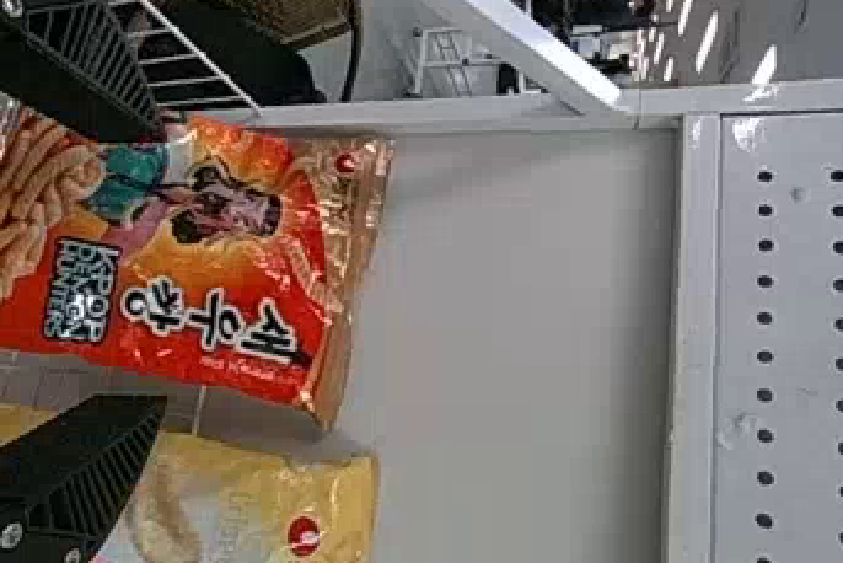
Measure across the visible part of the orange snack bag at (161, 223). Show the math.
Actual size ≈ 13.6 cm
Endpoints: (132, 366), (183, 123)
Size in the image = √((183 - 132)² + (366 - 123)²) = 248 px
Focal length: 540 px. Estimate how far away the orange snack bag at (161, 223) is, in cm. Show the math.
Distance = focal length · actual size / size in the image = 540 · 13.6 / 248 = 29.6 cm
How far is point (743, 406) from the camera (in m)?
0.220
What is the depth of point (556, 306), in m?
0.273
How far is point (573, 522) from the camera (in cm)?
24.7
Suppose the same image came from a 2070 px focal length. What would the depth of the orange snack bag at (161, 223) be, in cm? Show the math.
Distance = focal length · actual size / size in the image = 2070 · 13.6 / 248 = 113.5 cm
